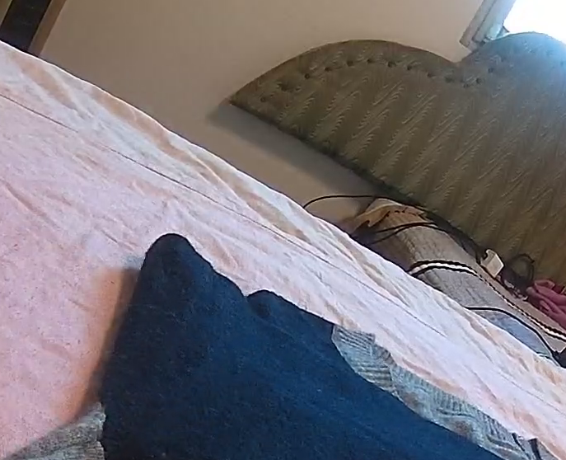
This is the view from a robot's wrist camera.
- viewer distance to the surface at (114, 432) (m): 0.17
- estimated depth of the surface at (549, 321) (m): 1.19
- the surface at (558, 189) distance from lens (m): 1.40
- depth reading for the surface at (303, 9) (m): 1.24
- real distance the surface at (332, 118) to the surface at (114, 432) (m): 1.18
